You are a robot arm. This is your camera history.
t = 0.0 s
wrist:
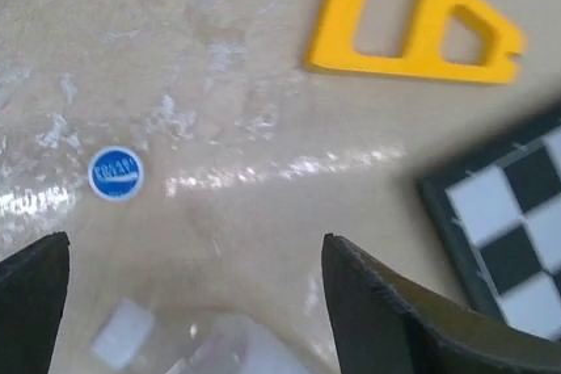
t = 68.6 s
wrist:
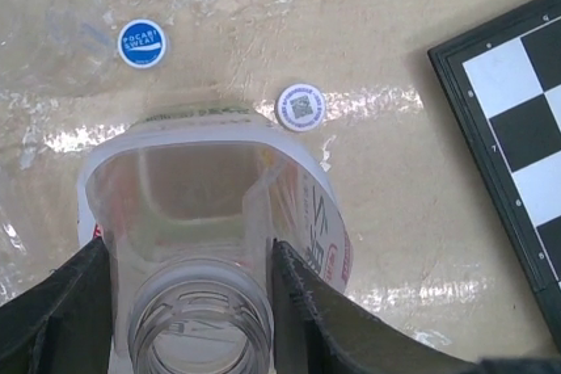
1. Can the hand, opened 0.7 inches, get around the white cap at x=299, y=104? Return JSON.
{"value": false}
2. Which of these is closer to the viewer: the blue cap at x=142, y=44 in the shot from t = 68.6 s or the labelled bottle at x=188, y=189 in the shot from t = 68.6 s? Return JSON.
{"value": "labelled bottle"}
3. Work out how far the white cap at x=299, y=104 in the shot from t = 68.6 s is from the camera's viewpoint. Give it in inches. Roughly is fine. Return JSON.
{"value_in": 12}
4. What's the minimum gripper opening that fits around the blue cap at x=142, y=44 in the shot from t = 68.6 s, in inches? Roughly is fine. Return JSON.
{"value_in": 1}
